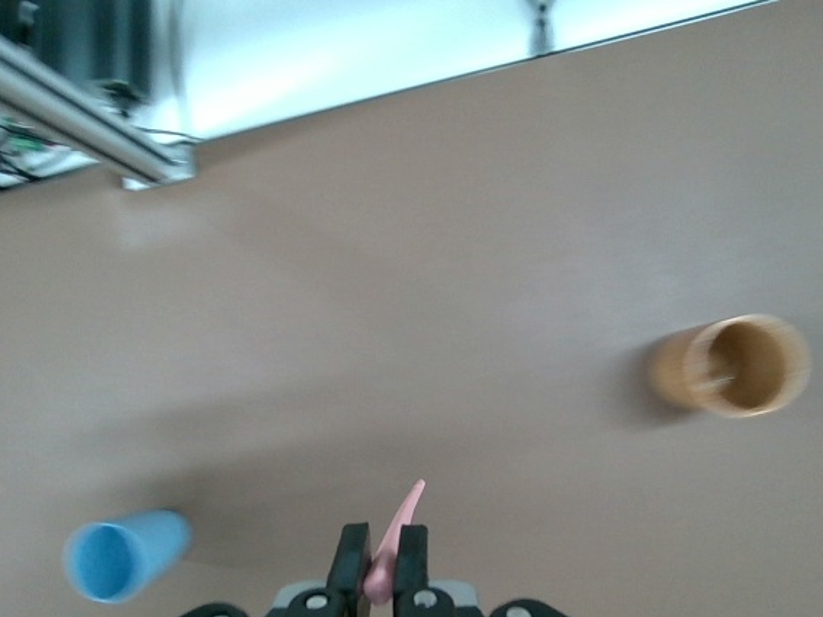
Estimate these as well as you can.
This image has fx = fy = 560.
**Question:** How wide does the blue cup at pixel (113, 558) measure?
**Answer:** 8 centimeters

